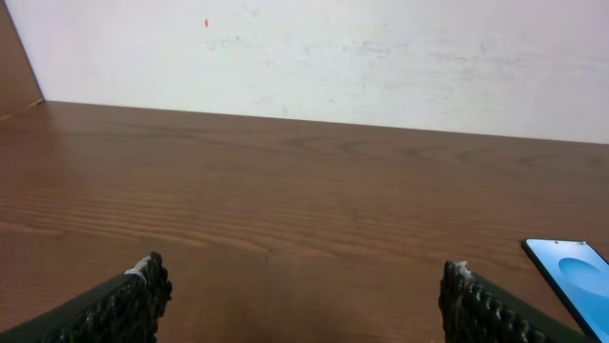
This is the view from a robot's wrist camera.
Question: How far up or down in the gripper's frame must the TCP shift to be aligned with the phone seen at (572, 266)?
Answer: down 15.6 centimetres

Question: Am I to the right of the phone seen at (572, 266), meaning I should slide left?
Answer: no

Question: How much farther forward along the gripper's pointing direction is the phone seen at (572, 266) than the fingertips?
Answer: about 17.2 centimetres

